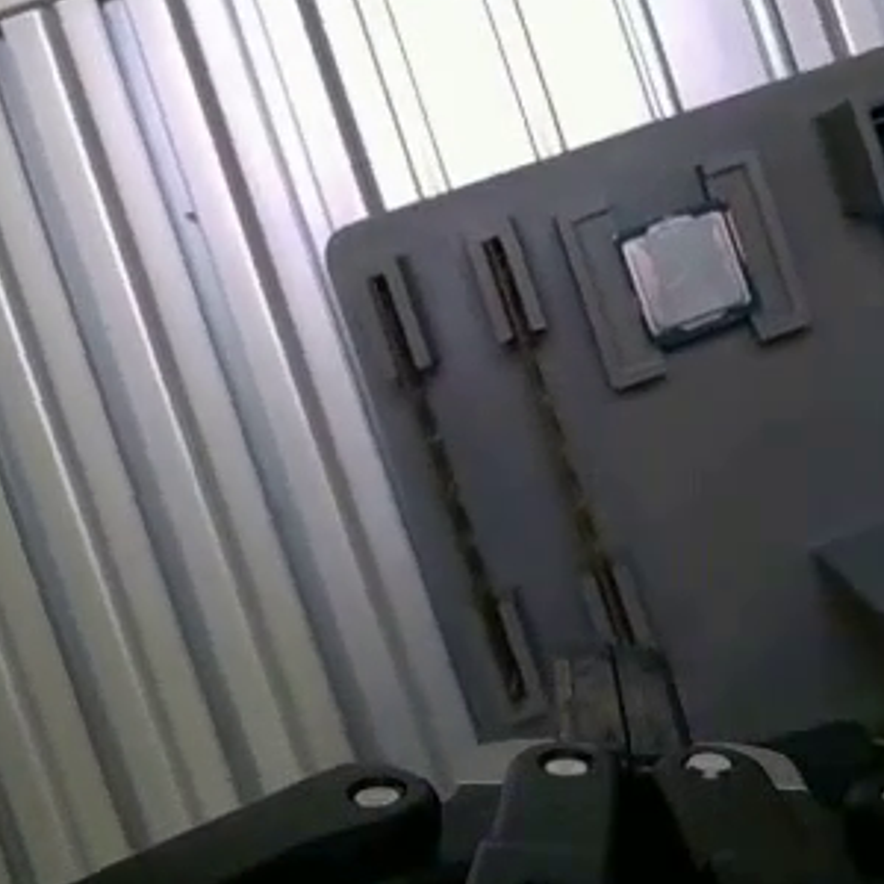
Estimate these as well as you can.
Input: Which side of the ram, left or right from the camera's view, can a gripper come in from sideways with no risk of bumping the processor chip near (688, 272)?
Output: Left.
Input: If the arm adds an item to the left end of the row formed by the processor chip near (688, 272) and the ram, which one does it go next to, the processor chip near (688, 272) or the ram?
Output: The ram.
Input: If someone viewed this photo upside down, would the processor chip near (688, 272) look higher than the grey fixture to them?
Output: No.
